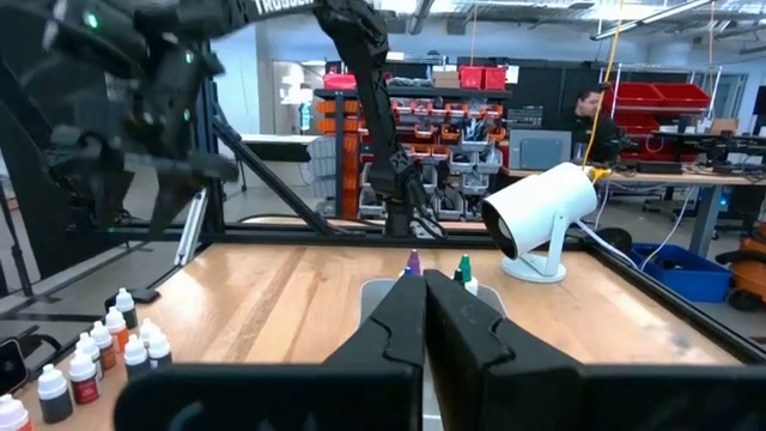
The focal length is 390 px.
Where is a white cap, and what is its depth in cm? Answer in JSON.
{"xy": [52, 382], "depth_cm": 31.5}
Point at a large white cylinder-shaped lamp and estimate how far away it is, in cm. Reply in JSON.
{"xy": [530, 211], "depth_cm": 57.9}
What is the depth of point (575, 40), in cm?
453.9
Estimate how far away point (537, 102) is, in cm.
441.8
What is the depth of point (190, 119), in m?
0.417
